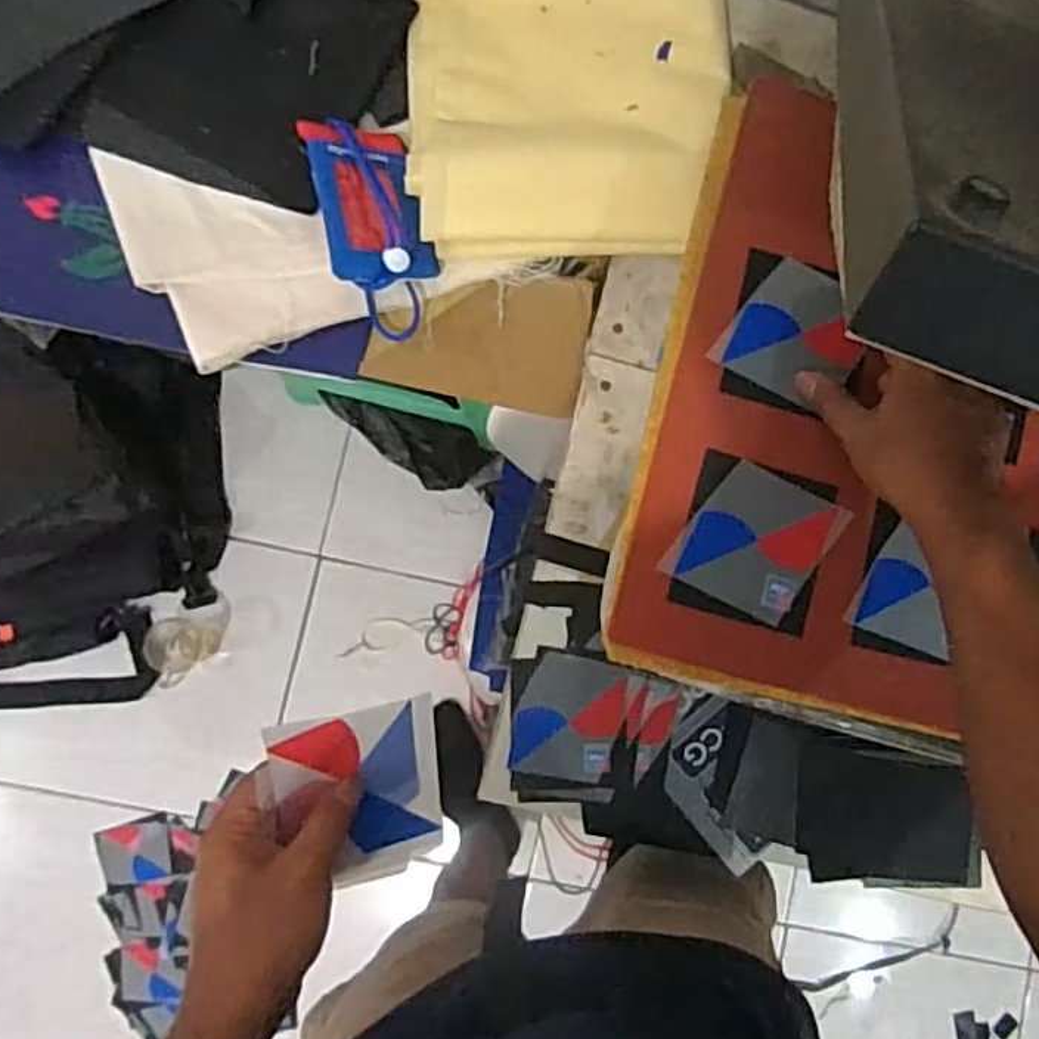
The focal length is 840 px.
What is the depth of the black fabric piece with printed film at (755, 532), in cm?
52.8
